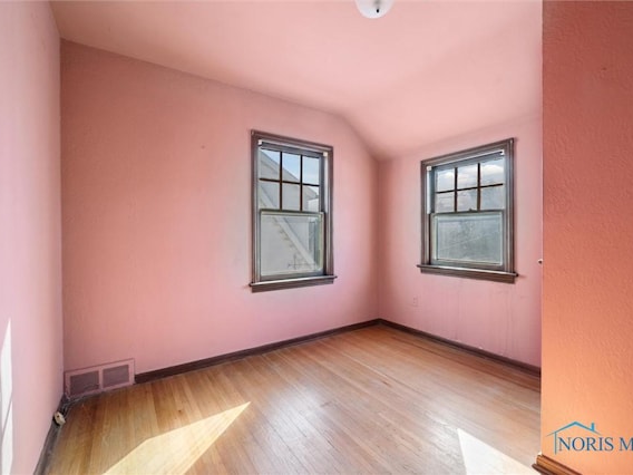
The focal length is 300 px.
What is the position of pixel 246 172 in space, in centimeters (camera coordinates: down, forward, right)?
(-62, 291, -67)

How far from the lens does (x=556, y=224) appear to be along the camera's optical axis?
1414mm

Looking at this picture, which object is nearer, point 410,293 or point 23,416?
point 23,416

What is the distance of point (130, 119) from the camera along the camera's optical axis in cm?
236

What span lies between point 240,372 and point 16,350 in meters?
1.63

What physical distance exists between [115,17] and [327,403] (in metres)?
2.93

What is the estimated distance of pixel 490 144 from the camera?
9.38 ft

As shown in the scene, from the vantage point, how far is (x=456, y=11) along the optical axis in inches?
74.1

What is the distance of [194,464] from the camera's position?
1570mm

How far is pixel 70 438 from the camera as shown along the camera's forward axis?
69.0 inches

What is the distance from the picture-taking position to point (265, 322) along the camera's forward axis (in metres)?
3.04

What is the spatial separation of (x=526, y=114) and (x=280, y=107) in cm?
223

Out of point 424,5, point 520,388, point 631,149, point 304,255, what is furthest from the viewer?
point 304,255

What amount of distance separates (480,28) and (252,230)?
92.4 inches

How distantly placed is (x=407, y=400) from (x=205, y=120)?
9.08 feet

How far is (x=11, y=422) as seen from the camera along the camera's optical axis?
1.16 m

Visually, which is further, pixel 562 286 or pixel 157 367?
pixel 157 367

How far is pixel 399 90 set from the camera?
286 cm

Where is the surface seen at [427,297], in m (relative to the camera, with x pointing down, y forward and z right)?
(0.67, 3.43, 1.25)

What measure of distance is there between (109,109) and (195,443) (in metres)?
2.37

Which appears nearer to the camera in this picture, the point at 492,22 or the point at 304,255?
the point at 492,22

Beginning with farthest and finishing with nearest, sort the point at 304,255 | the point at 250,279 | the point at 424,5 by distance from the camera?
1. the point at 304,255
2. the point at 250,279
3. the point at 424,5

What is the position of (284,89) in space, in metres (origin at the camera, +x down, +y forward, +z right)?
(-1.41, 2.90, -0.31)
